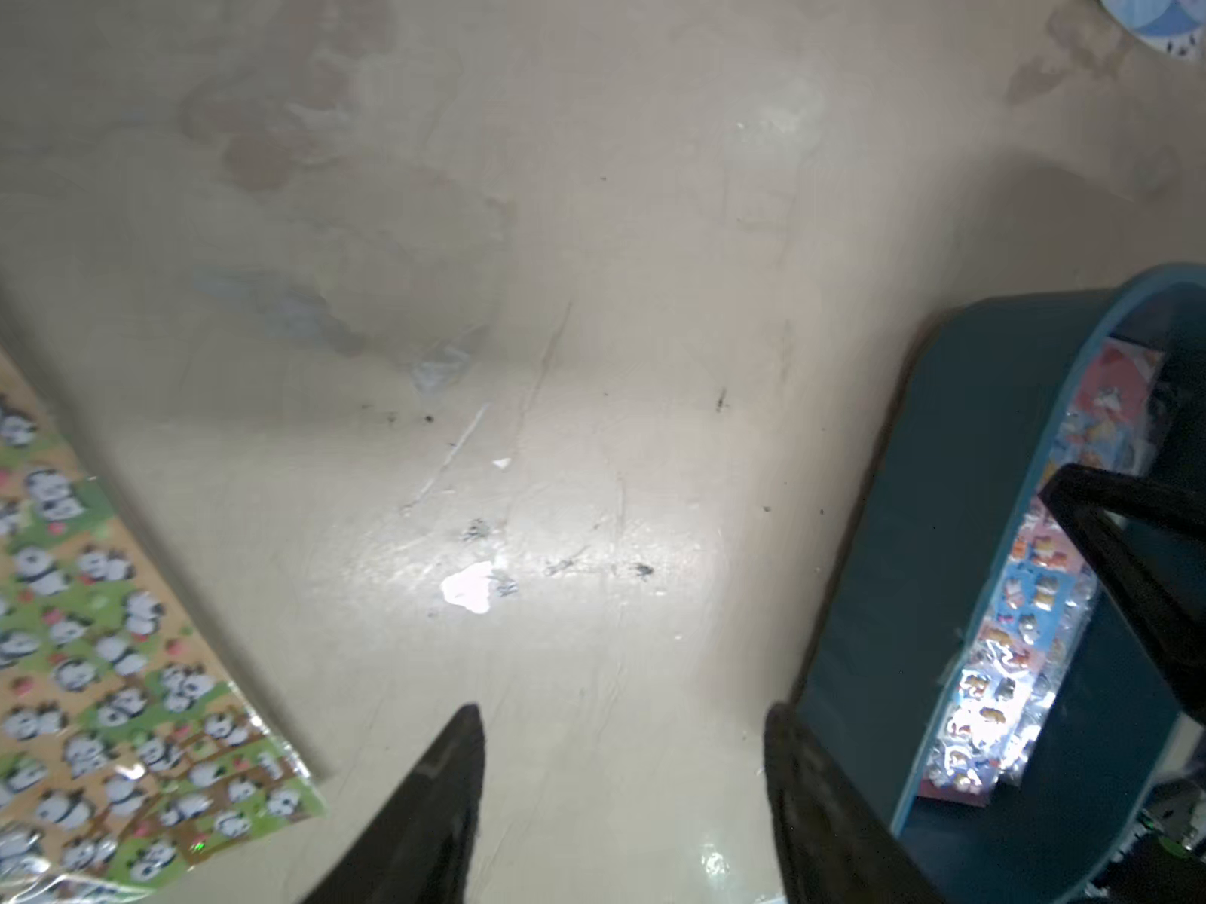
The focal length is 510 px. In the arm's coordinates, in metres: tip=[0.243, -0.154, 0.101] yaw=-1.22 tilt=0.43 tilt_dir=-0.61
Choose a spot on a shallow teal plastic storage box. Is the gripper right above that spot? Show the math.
Shallow teal plastic storage box: at (1000, 365)
Spot straight below the gripper: (538, 535)
Error right in the picture ≈ 0.152 m
Error up in the picture ≈ 0.053 m
Picture right, in the arm's axes = (cos(yaw), sin(yaw)) = (cos(-1.22), sin(-1.22)) = (0.344, -0.939)
Picture up, in the arm's axes = (-sin(yaw), cos(yaw)) = (0.939, 0.344)
Move = error right · picture right + error up · picture up = 0.152 · (0.344, -0.939) + 0.053 · (0.939, 0.344) = (0.102, -0.124) m
New position = tip + move = (0.243, -0.154) + (0.102, -0.124) = (0.345, -0.278) m
Distance to move = √(0.102² + (-0.124)²) = 0.161 m
Lined up (within 0.02 m)? 0.161 ≥ 0.02, so no
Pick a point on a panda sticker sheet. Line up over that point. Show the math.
Panda sticker sheet: at (111, 767)
Spot straight below the gripper: (538, 535)
Error right in the picture ≈ -0.129 m
Error up in the picture ≈ -0.052 m
Picture right, in the arm's axes = (cos(yaw), sin(yaw)) = (cos(-1.22), sin(-1.22)) = (0.344, -0.939)
Picture up, in the arm's axes = (-sin(yaw), cos(yaw)) = (0.939, 0.344)
Move = error right · picture right + error up · picture up = -0.129 · (0.344, -0.939) + (-0.052) · (0.939, 0.344) = (-0.093, 0.103) m
New position = tip + move = (0.243, -0.154) + (-0.093, 0.103) = (0.150, -0.051) m
Distance to move = √((-0.093)² + 0.103²) = 0.139 m
Lined up before moving (within 0.02 m)? 0.139 ≥ 0.02, so no
